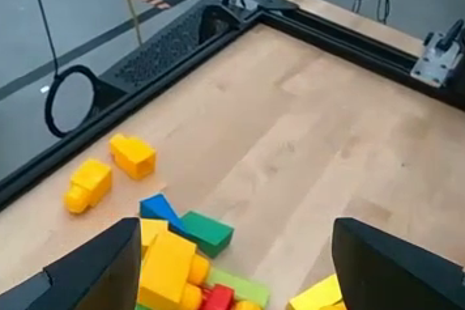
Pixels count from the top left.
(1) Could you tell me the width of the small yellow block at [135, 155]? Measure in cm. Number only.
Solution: 4.2
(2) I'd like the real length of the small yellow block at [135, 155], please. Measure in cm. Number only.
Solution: 6.4
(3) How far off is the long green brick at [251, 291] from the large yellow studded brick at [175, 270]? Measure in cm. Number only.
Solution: 8.7
